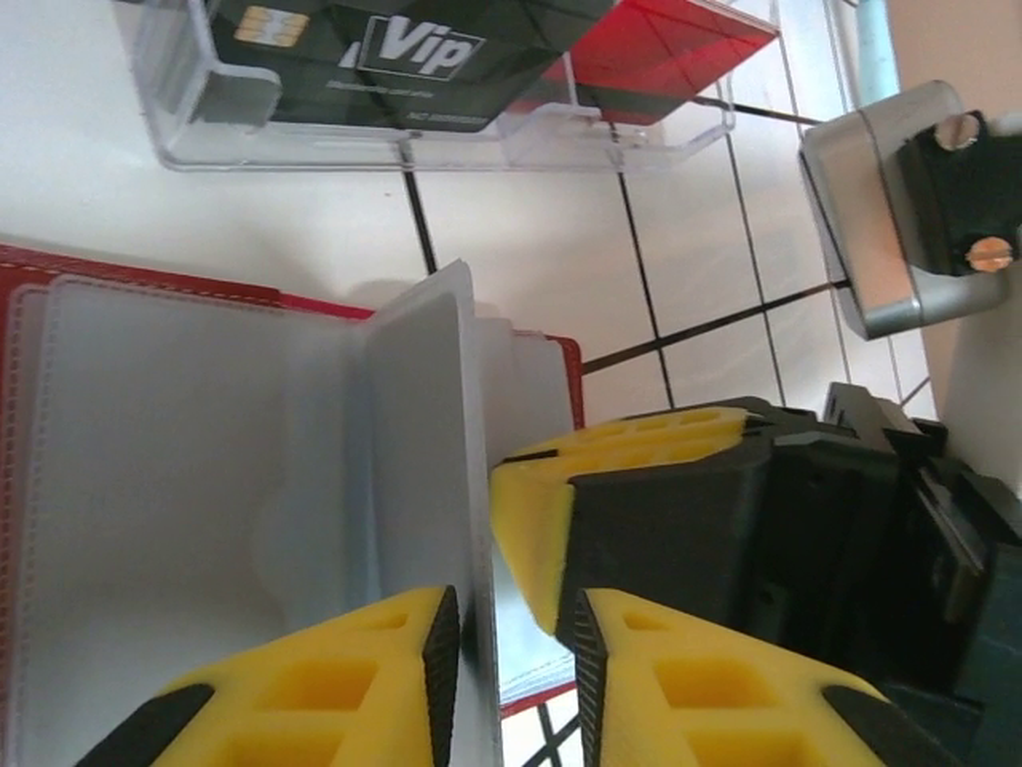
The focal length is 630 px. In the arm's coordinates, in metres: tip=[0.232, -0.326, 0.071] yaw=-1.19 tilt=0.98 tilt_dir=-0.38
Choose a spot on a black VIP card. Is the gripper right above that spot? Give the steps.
Black VIP card: at (420, 64)
Where the gripper would land: (337, 586)
Gap right in the picture ~ 0.002 m
Gap up in the picture ~ 0.111 m
Picture right, in the arm's axes = (cos(yaw), sin(yaw)) = (cos(-1.19), sin(-1.19)) = (0.372, -0.928)
Picture up, in the arm's axes = (-sin(yaw), cos(yaw)) = (0.928, 0.372)
Move = gap right * picture right + gap up * picture up = 0.002 * (0.372, -0.928) + 0.111 * (0.928, 0.372) = (0.104, 0.039) m
Goal = tip + move = (0.232, -0.326) + (0.104, 0.039) = (0.336, -0.287) m
Length of the move = sqrt(0.104**2 + 0.039**2) = 0.111 m
Lined up (within 0.02 m)? 0.111 >= 0.02, so no
